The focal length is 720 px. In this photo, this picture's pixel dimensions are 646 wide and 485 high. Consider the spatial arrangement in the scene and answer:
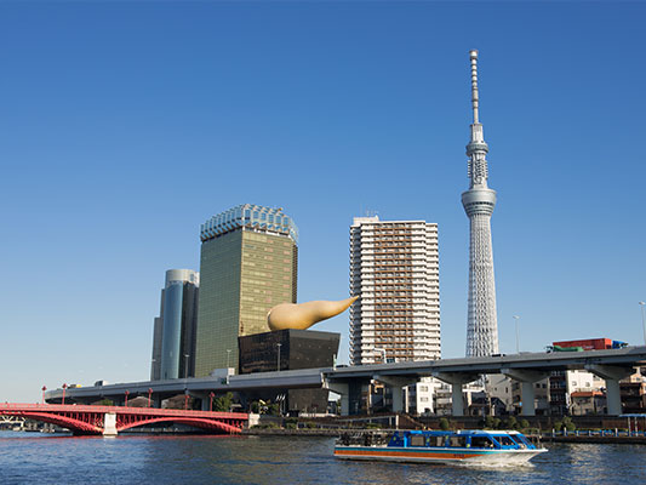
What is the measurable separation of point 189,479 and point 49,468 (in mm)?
16352

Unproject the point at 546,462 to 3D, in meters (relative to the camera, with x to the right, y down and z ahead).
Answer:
(19.27, 19.04, 61.56)

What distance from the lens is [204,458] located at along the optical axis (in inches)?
2745

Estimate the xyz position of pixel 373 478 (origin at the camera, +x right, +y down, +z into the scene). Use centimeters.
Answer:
(376, 1741, 5272)

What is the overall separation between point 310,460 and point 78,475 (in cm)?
2131

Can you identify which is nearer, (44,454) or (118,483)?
(118,483)

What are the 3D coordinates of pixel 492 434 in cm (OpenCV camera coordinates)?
(1461, 1657, 6141)

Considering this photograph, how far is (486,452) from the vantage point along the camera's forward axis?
60.4 metres

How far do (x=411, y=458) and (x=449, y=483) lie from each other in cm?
1475

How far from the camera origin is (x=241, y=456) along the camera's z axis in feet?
234

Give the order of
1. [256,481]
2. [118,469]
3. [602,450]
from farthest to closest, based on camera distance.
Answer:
[602,450]
[118,469]
[256,481]

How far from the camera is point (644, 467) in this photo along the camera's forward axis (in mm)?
55104

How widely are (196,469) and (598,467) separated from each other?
3235cm

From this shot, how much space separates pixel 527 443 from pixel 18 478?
4177 centimetres

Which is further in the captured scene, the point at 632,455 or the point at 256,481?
the point at 632,455

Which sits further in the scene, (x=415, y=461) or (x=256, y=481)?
(x=415, y=461)

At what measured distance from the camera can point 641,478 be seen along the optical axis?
49053 mm

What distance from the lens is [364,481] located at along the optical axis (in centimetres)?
5064

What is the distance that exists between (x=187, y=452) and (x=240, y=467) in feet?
65.7

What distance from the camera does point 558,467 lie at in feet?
188

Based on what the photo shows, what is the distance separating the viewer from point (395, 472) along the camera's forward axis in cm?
5704

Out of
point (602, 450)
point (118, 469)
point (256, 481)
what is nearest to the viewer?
point (256, 481)

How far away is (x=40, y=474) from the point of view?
5694 cm
